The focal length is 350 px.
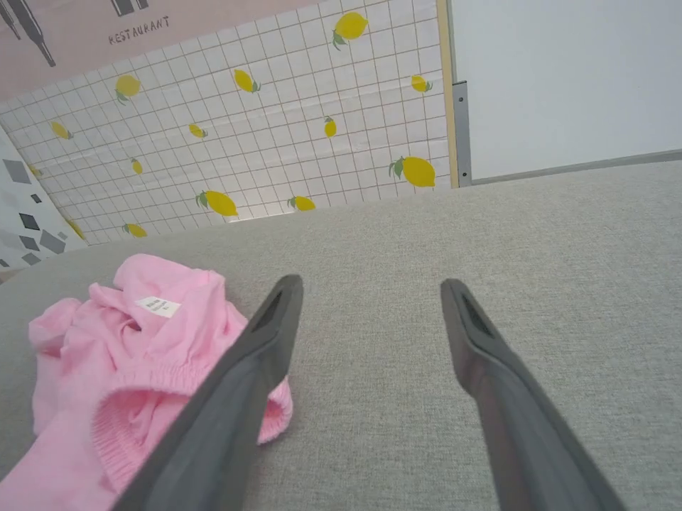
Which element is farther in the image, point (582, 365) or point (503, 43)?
point (503, 43)

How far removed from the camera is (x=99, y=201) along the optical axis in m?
1.126

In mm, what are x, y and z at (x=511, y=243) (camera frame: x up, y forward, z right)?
(10, 287, 143)

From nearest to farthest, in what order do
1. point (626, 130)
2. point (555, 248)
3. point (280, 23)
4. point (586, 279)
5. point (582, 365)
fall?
point (582, 365), point (586, 279), point (555, 248), point (280, 23), point (626, 130)

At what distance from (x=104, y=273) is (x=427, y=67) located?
0.731m

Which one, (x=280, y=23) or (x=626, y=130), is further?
(x=626, y=130)

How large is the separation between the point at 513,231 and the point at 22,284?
0.649m

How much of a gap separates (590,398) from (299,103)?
2.794 ft

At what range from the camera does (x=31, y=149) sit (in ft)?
3.450

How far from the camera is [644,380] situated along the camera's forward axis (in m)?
0.170

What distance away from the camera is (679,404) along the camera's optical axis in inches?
6.18

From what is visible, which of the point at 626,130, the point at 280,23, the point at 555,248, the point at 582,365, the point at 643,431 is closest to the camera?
the point at 643,431

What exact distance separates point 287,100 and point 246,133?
0.482 ft

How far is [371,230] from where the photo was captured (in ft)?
1.202

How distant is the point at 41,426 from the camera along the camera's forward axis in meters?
0.243

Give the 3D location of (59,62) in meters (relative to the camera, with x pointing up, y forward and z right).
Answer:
(0.491, 0.892, -0.716)

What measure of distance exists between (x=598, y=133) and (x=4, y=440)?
1.276m

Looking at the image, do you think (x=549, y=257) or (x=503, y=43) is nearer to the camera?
(x=549, y=257)

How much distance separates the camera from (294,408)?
212 mm

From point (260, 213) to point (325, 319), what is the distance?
2.727ft

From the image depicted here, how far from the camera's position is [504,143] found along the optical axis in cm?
99.6

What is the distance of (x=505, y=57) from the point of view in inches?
34.53

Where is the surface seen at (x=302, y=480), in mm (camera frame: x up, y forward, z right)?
(-115, 178, -19)
